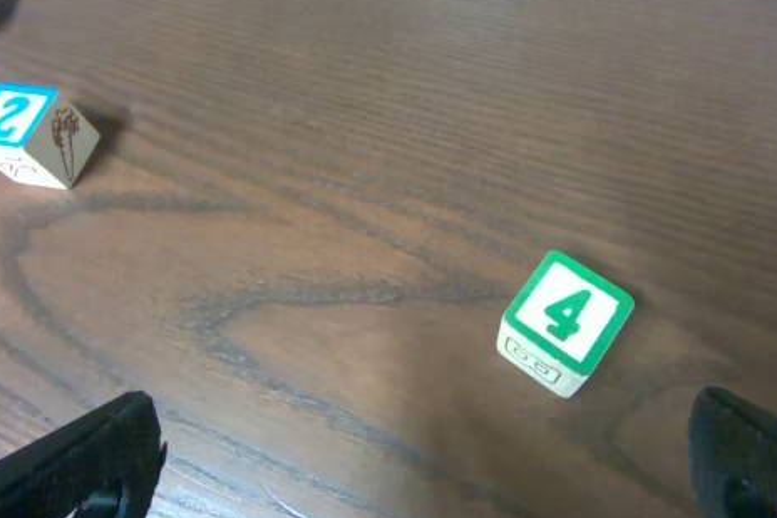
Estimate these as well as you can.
[request] If the box drawn around the cube at (30, 134) is expanded until it covers the block at (566, 312) too, which vertical edge of the box stays where it was, the right or left one?
[reply] left
[request] From the camera's view, which side of the block at (566, 312) faces away from the cube at (30, 134), left or right, so a sideways reach there won't hit the cube at (30, 134)?
[reply] right
